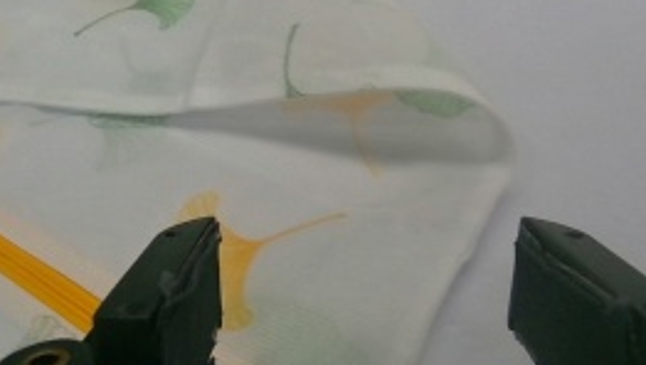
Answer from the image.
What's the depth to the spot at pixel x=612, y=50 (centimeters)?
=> 21.0 centimeters
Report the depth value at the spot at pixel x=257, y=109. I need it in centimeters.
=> 21.0 centimeters
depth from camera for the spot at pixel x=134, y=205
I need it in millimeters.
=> 188 millimeters
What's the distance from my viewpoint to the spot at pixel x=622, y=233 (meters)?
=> 0.161 meters
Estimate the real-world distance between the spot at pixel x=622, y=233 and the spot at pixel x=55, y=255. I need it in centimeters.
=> 18.2 centimeters
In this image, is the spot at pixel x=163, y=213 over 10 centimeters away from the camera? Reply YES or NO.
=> YES
